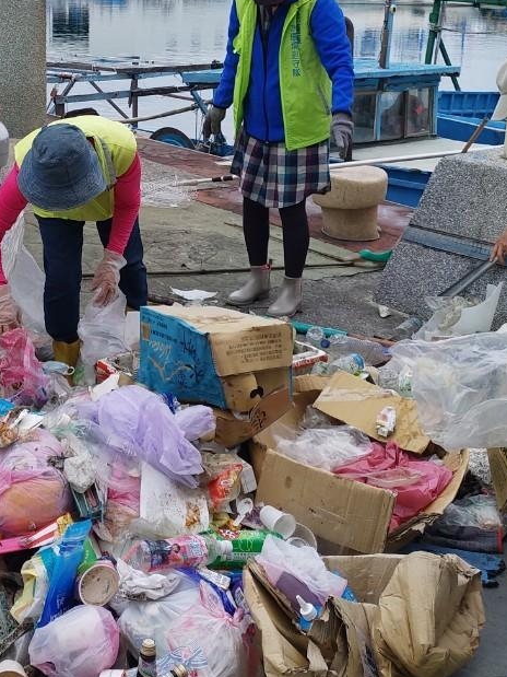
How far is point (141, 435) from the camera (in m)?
2.830
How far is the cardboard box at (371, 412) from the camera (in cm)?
317.4
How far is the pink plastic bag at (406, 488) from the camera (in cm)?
290.2
